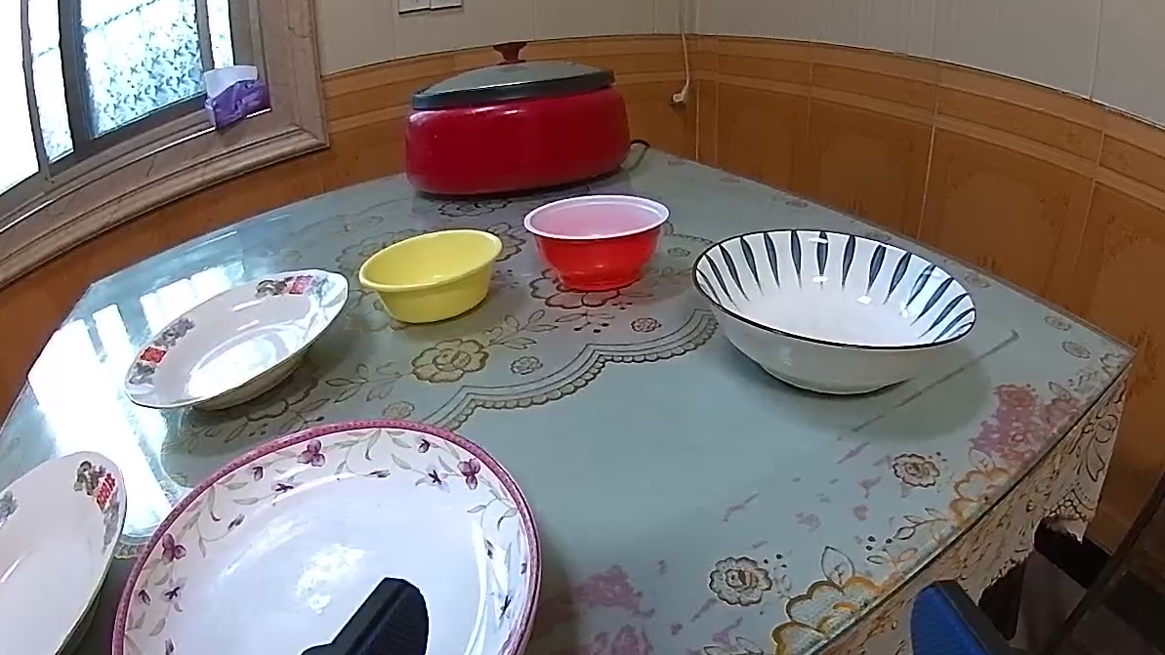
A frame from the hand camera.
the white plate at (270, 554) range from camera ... 235mm
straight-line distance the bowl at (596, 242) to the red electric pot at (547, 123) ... 330mm
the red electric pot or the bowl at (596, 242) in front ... The bowl
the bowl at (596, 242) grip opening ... 91mm
